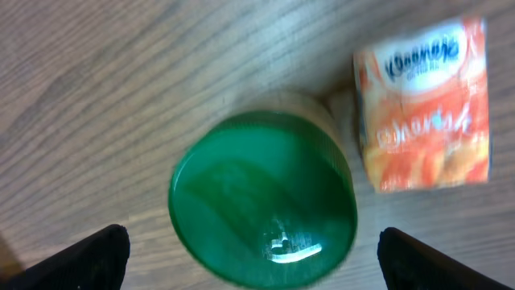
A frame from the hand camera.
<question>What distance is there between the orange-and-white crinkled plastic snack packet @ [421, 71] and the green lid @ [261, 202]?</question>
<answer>About 3.6 inches</answer>
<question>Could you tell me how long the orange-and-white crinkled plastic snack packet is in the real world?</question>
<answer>About 2.9 inches</answer>
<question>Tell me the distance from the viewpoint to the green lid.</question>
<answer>About 3.4 inches</answer>
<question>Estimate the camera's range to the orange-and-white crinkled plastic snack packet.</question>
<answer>About 4.5 inches</answer>
